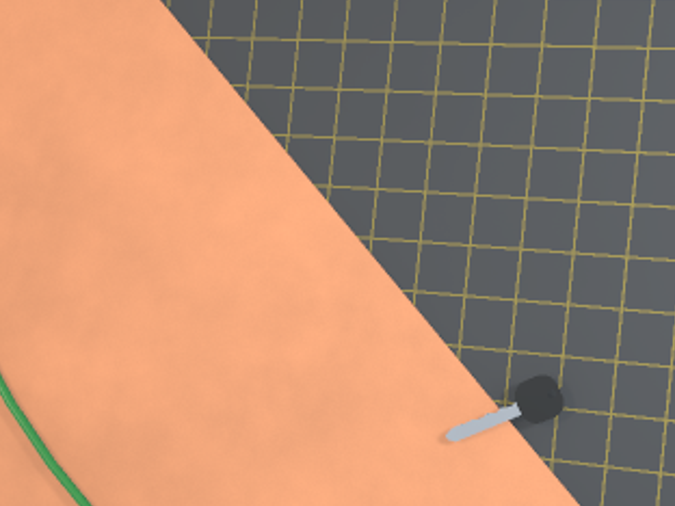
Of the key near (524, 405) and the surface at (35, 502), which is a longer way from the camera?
surface at (35, 502)

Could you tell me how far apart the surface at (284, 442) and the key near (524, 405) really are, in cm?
11.0

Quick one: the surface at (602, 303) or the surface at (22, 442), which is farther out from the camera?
surface at (22, 442)

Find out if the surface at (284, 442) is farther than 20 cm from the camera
Yep.

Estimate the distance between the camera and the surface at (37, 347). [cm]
42.1

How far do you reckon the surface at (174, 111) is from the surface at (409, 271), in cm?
13.8

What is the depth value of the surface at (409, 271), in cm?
38.0

